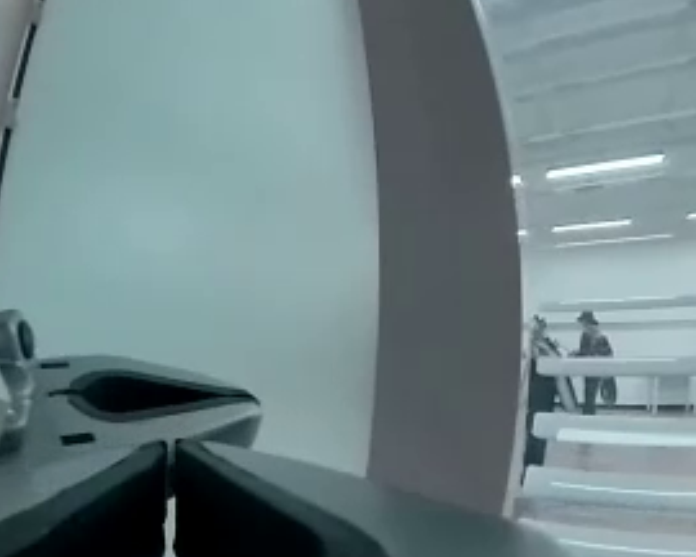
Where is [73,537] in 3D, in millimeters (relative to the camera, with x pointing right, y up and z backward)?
(-47, -53, -55)

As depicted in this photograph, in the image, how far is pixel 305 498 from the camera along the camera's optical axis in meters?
0.08

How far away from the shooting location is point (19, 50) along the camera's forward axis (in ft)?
2.08

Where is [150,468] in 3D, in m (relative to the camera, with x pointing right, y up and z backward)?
(-0.045, -0.049, -0.083)

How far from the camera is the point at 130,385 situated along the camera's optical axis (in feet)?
0.57

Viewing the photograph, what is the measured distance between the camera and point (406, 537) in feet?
0.23

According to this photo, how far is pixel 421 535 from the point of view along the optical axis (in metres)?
0.07

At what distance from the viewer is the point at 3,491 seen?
0.05 metres

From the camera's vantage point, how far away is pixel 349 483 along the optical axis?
0.09 metres

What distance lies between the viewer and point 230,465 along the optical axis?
3.35 inches

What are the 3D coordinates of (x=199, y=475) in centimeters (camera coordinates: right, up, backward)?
(-3.3, -5.0, -8.6)

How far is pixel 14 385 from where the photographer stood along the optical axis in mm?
105

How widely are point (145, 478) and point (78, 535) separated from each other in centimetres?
2.5
